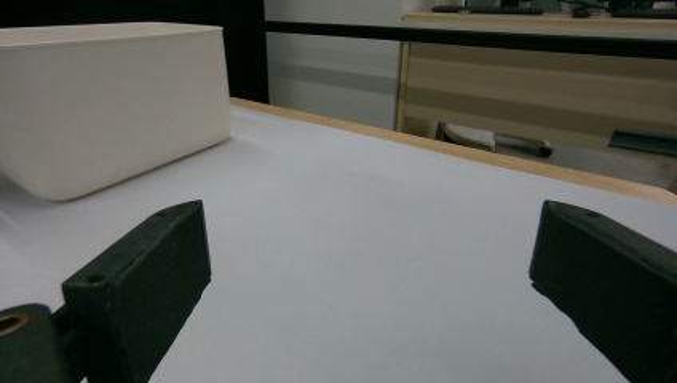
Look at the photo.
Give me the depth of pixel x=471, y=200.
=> 14.0 inches
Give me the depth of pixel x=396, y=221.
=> 12.7 inches
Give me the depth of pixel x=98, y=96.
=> 13.1 inches
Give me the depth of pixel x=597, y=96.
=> 46.5 inches
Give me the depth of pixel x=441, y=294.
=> 9.5 inches
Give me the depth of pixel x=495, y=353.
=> 7.9 inches
